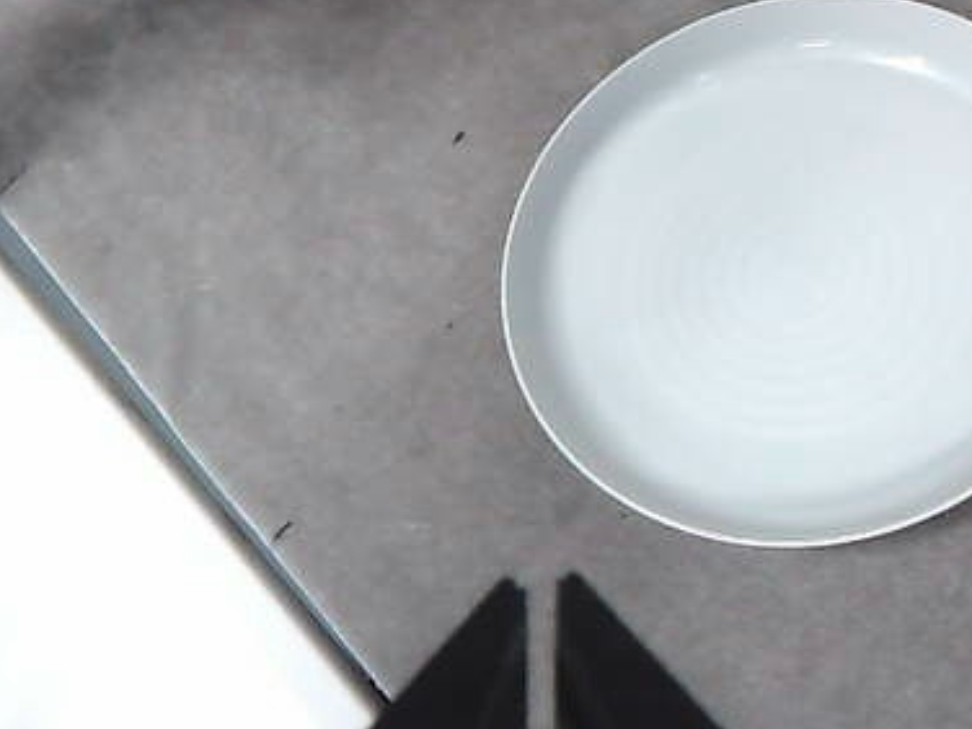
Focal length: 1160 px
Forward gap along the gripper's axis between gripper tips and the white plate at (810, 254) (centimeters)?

25.0 cm

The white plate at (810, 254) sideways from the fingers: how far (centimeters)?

right 8.7 cm

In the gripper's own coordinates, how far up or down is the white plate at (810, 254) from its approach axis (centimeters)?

down 3.8 cm

